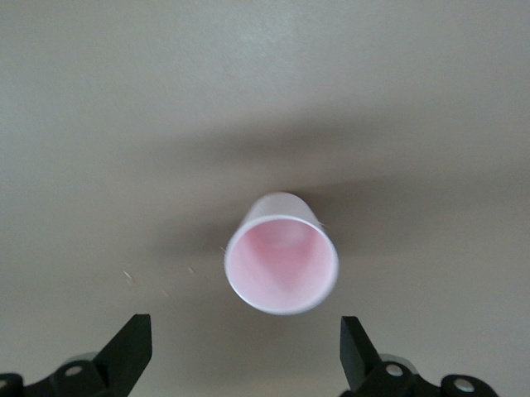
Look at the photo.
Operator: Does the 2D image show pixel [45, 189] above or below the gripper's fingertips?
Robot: Above.
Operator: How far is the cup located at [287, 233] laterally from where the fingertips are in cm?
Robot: 2.9 centimetres to the right.
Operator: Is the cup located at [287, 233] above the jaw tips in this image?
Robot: Yes.
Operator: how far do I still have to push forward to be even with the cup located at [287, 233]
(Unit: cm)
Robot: Around 13.7 centimetres.
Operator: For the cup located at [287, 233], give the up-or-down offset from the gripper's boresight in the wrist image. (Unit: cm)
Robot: 2.1 centimetres up.
